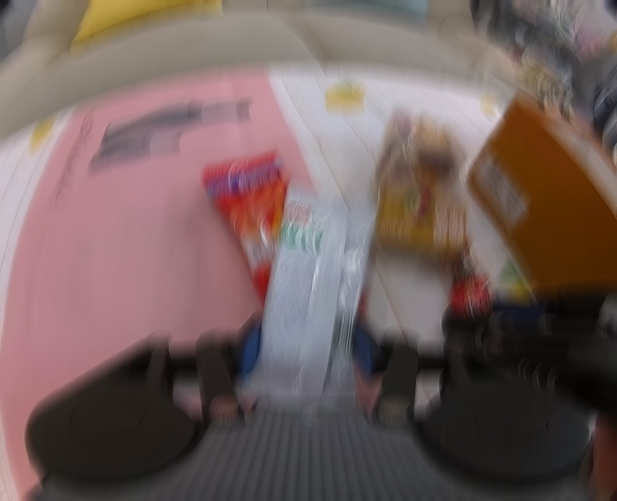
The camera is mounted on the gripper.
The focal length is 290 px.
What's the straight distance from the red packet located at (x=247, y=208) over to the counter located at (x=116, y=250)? around 10.4 cm
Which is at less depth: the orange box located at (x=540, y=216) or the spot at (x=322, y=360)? the spot at (x=322, y=360)
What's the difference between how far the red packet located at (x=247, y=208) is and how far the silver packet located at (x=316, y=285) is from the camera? around 4.4 cm
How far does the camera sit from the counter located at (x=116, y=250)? around 17.5 cm
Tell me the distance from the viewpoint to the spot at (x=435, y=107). around 35.6 cm
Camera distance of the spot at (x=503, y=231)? around 23.6 cm
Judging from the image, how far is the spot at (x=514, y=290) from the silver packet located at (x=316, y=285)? around 18.3 cm
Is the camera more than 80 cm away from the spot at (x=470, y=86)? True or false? false
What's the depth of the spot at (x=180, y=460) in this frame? around 4.2 cm
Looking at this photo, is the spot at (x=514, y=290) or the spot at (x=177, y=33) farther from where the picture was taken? the spot at (x=177, y=33)
